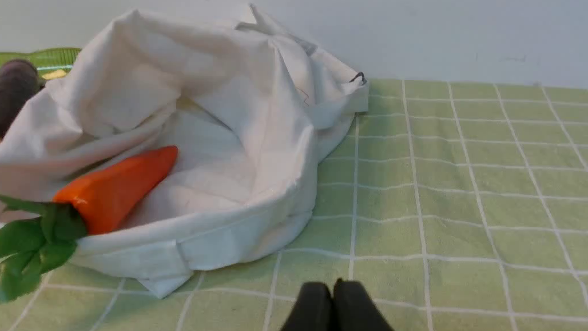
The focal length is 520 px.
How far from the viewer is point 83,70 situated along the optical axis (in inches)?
12.12

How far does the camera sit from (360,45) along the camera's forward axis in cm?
53.2

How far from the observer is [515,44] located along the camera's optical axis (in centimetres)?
50.4

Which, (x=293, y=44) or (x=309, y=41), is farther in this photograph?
(x=309, y=41)

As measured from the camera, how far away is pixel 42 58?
20.00 inches

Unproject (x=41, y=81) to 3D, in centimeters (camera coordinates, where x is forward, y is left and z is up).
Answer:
(41.4, 19.8, 6.5)

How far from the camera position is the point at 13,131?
0.282 meters

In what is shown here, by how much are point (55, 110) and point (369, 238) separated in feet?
0.678

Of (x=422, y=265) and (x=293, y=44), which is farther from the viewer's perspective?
(x=293, y=44)

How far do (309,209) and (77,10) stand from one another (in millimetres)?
377

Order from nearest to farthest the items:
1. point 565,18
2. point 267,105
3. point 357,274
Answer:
point 357,274 → point 267,105 → point 565,18

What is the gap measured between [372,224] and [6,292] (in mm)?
220

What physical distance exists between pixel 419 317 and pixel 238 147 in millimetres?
199

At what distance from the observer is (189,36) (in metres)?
0.360

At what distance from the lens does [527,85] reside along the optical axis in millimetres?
532

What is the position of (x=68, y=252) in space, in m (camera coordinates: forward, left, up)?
(0.279, 0.120, -0.046)

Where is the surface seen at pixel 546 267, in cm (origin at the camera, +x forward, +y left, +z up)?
(32.1, -15.8, -6.4)

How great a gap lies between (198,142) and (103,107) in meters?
0.101

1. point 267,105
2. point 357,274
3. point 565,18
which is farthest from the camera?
point 565,18

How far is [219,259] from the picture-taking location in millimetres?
301

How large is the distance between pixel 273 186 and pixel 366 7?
27.8 centimetres

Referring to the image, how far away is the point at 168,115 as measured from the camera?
388mm

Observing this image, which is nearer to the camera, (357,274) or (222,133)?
(357,274)
